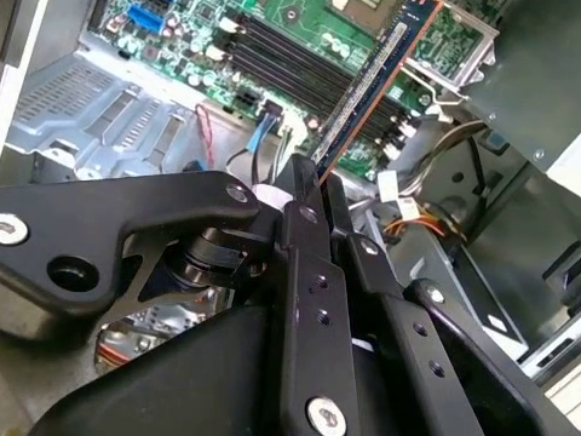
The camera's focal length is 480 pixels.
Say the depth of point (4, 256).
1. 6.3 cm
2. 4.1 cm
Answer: 1
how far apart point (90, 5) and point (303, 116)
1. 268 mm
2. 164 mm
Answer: 2
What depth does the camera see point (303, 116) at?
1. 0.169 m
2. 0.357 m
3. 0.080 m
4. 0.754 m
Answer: 2
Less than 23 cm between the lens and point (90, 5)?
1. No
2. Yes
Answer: 1
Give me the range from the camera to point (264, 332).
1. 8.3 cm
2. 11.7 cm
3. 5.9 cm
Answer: 1
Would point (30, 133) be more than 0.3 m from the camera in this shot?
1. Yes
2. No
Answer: 2
